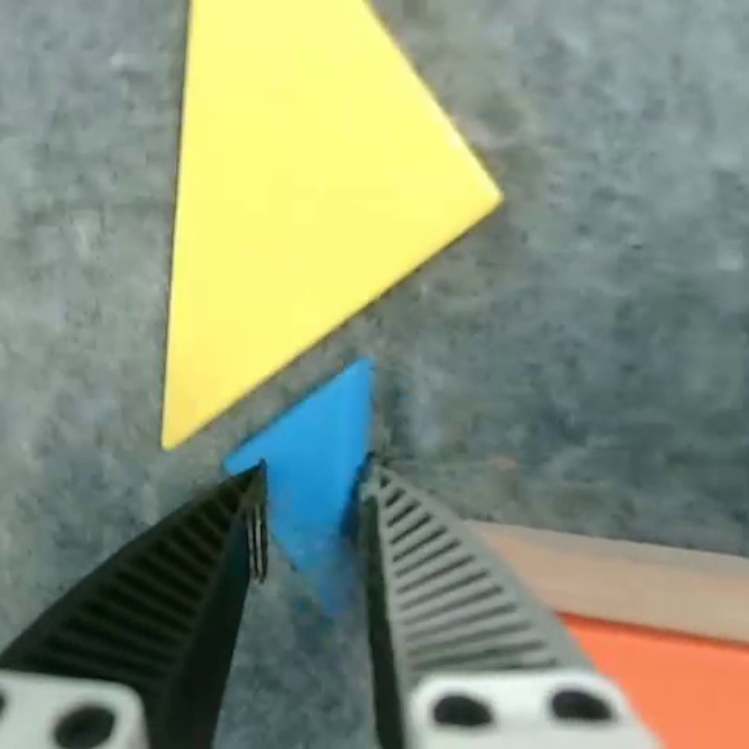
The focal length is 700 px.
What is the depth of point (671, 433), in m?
0.112
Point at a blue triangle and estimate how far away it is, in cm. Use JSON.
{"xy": [315, 448], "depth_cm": 12.2}
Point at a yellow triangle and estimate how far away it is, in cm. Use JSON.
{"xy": [330, 175], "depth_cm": 10.7}
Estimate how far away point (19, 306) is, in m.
0.134
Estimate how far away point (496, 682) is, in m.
0.074
